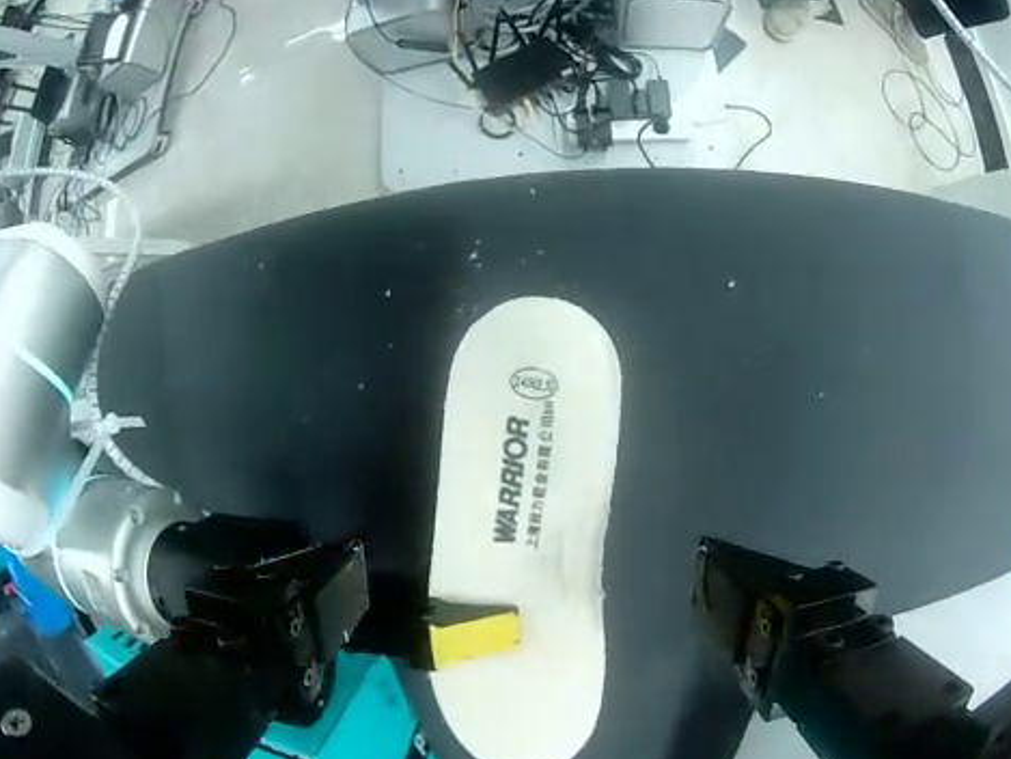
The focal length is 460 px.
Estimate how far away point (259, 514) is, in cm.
36.3
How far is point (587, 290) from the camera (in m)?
0.292
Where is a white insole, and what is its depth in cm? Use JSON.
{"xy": [535, 395], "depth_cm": 16.7}
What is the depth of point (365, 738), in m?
0.295
